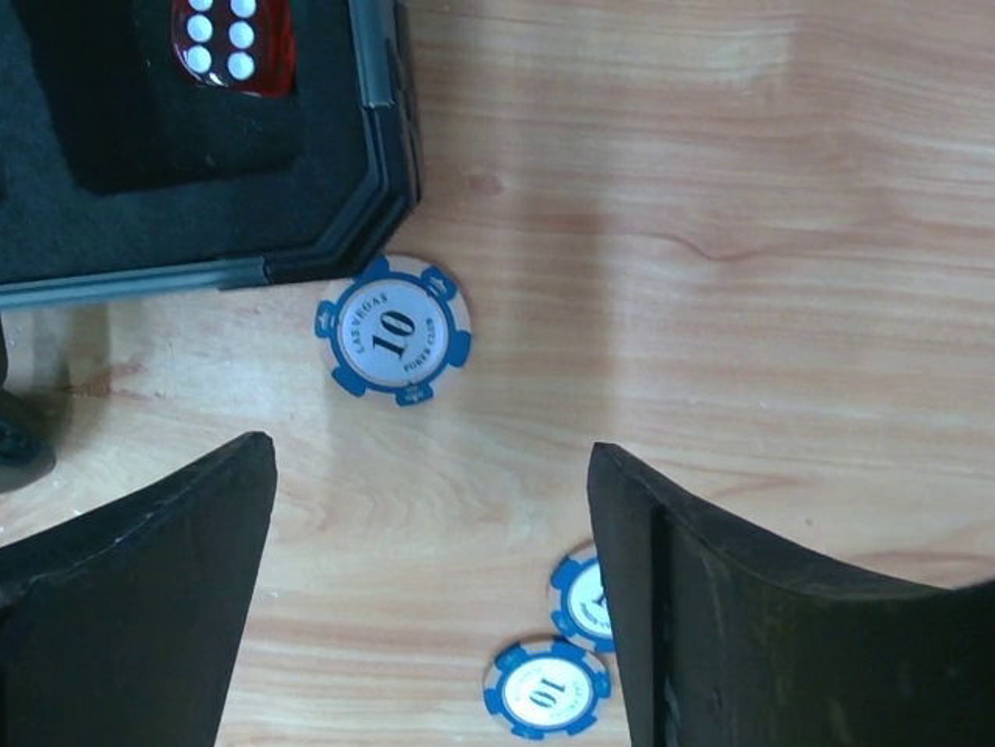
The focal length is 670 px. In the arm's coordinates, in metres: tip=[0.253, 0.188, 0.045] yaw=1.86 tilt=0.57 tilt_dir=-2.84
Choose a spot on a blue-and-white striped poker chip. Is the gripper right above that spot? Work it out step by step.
Blue-and-white striped poker chip: at (391, 315)
Going straight down, the gripper lands at: (435, 401)
Error right in the image ≈ -0.011 m
Error up in the image ≈ 0.024 m
Image right, in the arm's axes = (cos(yaw), sin(yaw)) = (cos(1.86), sin(1.86)) = (-0.285, 0.958)
Image up, in the arm's axes = (-sin(yaw), cos(yaw)) = (-0.958, -0.285)
Move = error right * image right + error up * image up = -0.011 * (-0.285, 0.958) + 0.024 * (-0.958, -0.285) = (-0.020, -0.017) m
Target = tip + move = (0.253, 0.188) + (-0.020, -0.017) = (0.233, 0.171) m
Distance to move = sqrt((-0.020)^2 + (-0.017)^2) = 0.026 m
Lined up (within 0.02 m)? 0.026 >= 0.02, so no
